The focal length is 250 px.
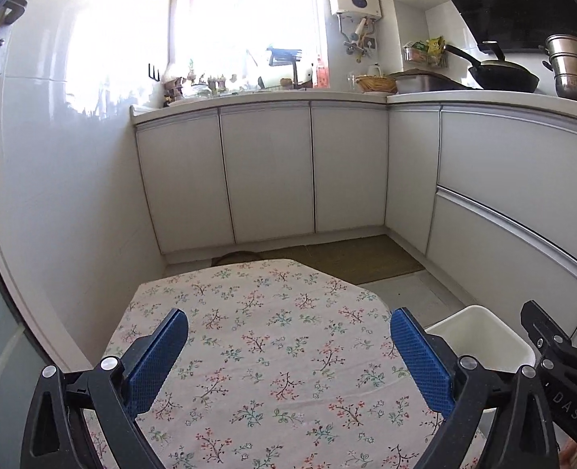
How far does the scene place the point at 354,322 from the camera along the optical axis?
0.459m

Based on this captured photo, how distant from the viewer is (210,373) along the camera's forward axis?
365 millimetres

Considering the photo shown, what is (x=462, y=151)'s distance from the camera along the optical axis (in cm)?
67.1

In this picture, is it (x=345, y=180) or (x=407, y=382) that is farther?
(x=345, y=180)

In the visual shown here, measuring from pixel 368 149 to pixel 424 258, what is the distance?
1.924 feet

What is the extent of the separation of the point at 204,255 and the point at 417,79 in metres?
1.316

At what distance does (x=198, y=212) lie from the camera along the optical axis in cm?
111.8

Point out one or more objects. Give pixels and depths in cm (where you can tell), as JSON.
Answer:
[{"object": "tabletop", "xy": [274, 366], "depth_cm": 37.8}, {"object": "white wall", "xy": [68, 204]}]

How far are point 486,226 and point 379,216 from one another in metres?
0.704

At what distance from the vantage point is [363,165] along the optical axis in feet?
3.819

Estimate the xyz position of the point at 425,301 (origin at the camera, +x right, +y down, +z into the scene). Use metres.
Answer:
(0.538, 0.258, 0.848)

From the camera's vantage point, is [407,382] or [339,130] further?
[339,130]

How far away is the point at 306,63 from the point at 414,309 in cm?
146.5

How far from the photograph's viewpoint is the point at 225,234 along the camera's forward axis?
1191mm

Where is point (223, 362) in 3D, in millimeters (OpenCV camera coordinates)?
(-114, 225, 388)

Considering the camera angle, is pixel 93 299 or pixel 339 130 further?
pixel 339 130

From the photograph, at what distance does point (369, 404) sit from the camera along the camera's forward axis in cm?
29.5

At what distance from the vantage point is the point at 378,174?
119.7 centimetres
